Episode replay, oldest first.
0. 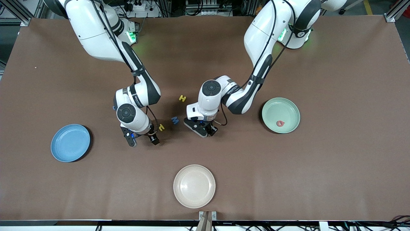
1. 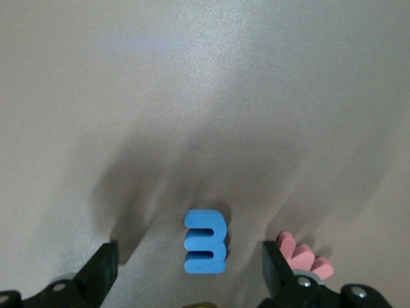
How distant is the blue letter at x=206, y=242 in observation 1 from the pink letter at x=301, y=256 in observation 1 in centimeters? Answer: Around 5.6 centimeters.
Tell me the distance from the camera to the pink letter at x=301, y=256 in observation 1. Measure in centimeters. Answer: 14.3 centimeters from the camera.
